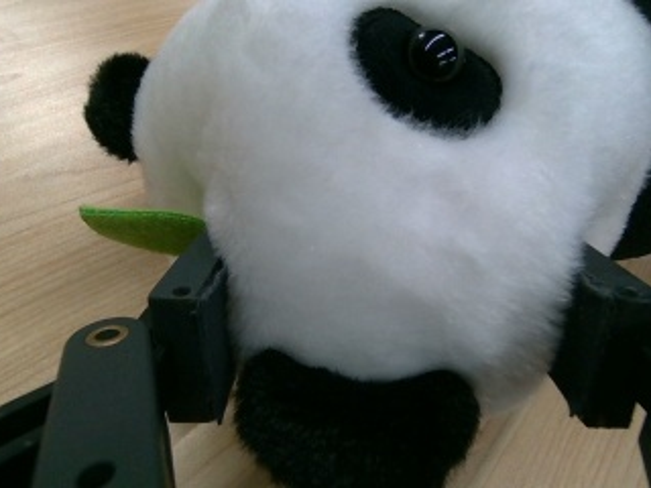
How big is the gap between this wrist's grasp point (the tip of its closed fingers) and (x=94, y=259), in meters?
0.092

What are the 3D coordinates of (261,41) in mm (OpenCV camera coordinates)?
(-12, -37, 80)

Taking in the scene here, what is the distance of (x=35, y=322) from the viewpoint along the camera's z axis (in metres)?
0.128

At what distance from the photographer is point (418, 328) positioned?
7.6 centimetres

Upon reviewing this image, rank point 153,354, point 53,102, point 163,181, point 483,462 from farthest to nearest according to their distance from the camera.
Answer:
point 53,102 > point 483,462 > point 163,181 > point 153,354

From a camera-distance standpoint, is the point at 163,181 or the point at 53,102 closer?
the point at 163,181

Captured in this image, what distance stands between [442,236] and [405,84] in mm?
28

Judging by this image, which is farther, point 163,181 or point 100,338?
point 163,181

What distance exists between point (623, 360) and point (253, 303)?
6.0 cm

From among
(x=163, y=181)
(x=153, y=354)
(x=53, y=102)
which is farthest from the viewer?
(x=53, y=102)

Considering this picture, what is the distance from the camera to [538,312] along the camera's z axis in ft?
0.233

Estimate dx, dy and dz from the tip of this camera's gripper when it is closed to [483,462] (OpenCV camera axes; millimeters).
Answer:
(34, 57, 15)

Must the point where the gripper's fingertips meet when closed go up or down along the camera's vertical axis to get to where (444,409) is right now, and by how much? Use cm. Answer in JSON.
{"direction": "down", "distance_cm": 2.0}

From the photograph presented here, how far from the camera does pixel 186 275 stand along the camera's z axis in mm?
75

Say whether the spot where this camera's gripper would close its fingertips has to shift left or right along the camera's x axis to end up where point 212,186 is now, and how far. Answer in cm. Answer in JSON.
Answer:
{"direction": "left", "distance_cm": 3.3}

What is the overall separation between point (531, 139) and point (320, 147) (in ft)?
0.121

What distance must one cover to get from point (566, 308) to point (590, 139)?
3.0 cm

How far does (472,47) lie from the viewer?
81 mm

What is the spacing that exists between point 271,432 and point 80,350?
31 mm

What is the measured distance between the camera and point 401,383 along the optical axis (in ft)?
0.270

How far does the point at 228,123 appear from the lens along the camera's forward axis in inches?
3.32

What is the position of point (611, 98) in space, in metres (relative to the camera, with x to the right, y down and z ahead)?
(0.053, -0.027, 0.080)

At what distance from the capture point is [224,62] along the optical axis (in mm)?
84

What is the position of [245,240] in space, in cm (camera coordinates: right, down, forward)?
(-1.4, -0.1, 7.5)

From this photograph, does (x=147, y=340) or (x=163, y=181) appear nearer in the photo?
(x=147, y=340)

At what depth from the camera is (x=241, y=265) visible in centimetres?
7.7

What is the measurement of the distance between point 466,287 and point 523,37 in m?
0.046
